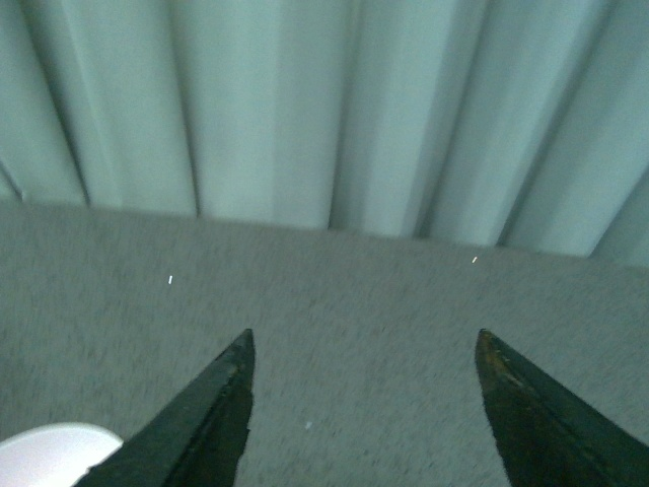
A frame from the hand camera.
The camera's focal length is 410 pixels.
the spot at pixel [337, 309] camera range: 46.3 cm
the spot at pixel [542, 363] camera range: 41.7 cm
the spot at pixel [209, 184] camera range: 48.2 cm
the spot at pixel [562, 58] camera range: 38.6 cm
